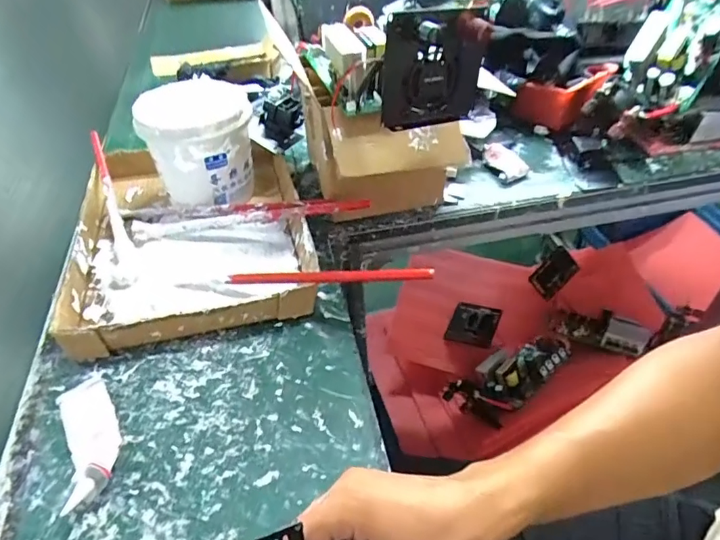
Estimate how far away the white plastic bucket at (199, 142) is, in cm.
58.8
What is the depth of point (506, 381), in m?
0.887
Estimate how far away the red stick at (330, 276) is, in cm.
45.7
